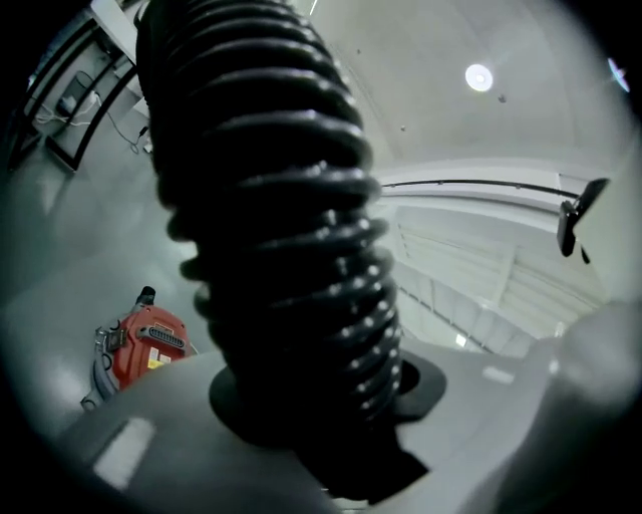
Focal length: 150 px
[INFO] the point at 450,234 camera distance: 1.73m
[INFO] range the point at 454,326 to the point at 393,198: 2.10m
[INFO] distance camera to the point at 454,326: 1.11m
[INFO] the point at 418,152 distance from lens: 4.22m
[INFO] the point at 428,239 vs the point at 381,126 nearer: The point at 428,239
